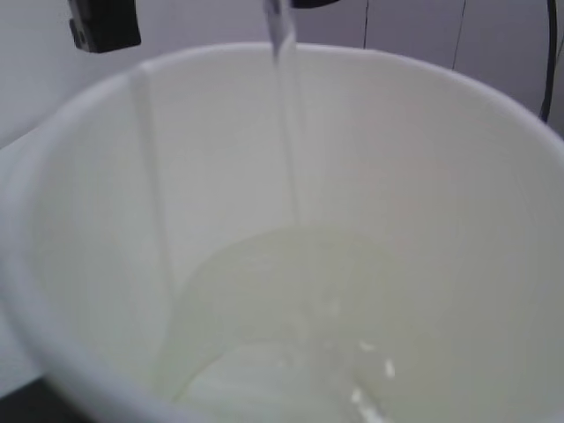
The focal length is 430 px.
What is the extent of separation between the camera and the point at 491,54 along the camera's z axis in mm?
1387

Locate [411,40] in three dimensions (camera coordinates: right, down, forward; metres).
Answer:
(0.434, -0.525, 1.460)

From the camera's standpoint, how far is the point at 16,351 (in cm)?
26.2

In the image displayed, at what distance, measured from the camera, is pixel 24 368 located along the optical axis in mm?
253

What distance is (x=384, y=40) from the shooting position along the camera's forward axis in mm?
1490

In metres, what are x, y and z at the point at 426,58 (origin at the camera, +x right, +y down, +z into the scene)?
(0.486, -0.467, 1.473)

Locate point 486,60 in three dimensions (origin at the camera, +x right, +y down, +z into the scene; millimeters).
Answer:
(653, -438, 1402)

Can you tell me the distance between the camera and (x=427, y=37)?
143.9cm

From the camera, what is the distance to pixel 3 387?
0.24 metres

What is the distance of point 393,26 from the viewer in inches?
57.54

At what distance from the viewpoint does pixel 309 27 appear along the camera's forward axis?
1.55 m

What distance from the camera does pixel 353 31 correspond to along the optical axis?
4.967 feet
